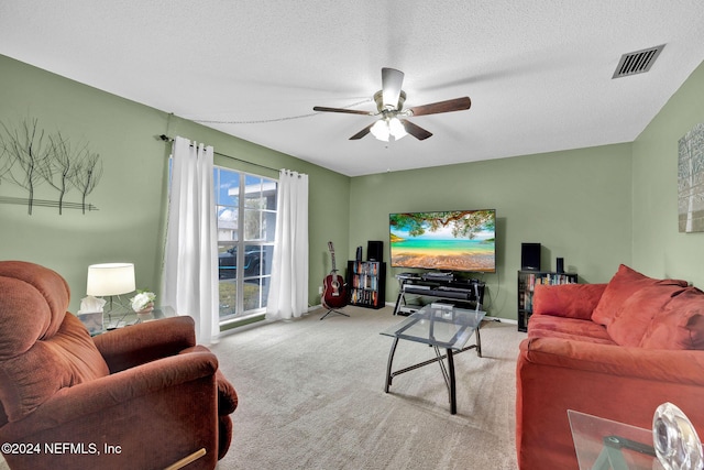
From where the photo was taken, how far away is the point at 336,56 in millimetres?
1958

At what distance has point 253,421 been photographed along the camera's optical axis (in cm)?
190

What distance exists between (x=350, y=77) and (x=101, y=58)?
173 cm

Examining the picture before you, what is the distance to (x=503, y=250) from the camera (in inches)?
170

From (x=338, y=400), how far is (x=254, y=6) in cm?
250

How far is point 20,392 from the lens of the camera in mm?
944

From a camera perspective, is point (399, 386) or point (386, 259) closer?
point (399, 386)

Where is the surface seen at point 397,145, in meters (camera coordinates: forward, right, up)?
(3.89, 0.60, 1.17)

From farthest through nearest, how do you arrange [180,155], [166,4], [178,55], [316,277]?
[316,277] > [180,155] > [178,55] > [166,4]

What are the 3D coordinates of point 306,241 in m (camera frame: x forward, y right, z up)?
(4.52, -0.70, -0.10)

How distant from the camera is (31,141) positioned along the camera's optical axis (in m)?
2.17

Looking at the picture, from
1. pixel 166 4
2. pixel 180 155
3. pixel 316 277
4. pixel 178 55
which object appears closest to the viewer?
pixel 166 4

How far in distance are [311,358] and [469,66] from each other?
9.14ft

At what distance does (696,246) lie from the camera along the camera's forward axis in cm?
204

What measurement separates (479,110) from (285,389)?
2.95 metres

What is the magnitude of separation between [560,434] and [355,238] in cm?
445

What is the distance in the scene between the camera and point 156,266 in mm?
2918

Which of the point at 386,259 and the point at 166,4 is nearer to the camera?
the point at 166,4

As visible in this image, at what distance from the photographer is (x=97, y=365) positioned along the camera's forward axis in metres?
1.36

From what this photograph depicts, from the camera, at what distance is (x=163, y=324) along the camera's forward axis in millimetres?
1729

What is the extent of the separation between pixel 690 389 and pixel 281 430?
196 centimetres

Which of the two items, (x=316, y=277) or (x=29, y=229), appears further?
(x=316, y=277)

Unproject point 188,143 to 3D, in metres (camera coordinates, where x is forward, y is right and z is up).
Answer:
(3.08, -1.70, 0.95)
